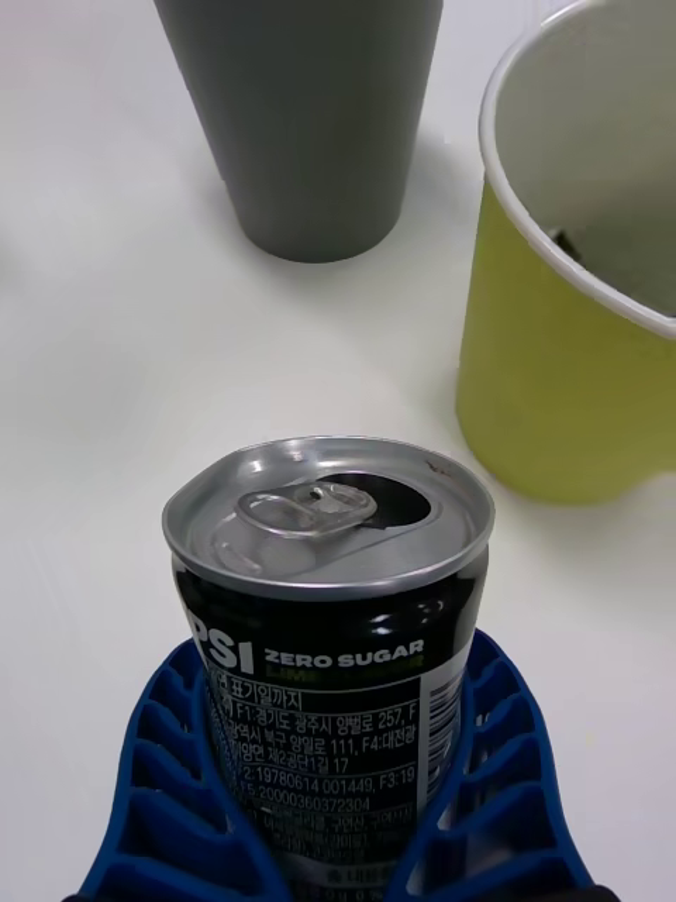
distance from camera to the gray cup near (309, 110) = 0.339m.
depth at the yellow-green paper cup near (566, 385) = 0.243m.
